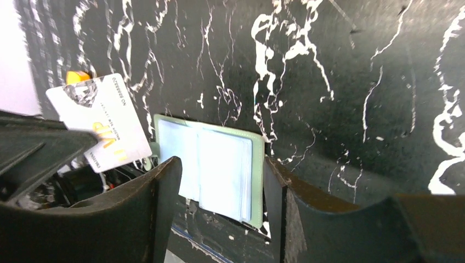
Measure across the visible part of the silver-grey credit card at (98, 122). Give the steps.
Physical size ≈ 8.2 cm
Opposite edges: (82, 80), (116, 167)
Size in the image = √((116 - 82)² + (167 - 80)²) = 93 px
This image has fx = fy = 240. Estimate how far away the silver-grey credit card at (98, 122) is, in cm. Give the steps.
Distance from the camera = focal length × physical size / size in the image = 240 × 8.2 / 93 = 21.2 cm
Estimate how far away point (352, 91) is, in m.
0.172
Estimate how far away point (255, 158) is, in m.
0.232
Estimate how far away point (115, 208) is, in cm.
6.9
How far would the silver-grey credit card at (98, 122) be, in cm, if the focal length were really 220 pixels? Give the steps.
Distance from the camera = focal length × physical size / size in the image = 220 × 8.2 / 93 = 19.4 cm
